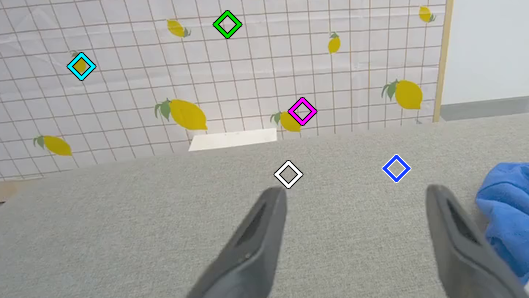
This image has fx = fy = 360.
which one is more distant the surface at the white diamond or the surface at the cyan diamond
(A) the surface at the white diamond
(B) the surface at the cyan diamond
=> (B)
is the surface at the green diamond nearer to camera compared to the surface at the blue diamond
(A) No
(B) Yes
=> (A)
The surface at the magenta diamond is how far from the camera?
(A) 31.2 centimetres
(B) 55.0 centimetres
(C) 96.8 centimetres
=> (C)
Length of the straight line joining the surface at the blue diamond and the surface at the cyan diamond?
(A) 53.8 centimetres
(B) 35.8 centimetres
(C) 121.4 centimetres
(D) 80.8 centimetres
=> (D)
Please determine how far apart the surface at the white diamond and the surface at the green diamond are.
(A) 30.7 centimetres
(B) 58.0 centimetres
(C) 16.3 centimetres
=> (B)
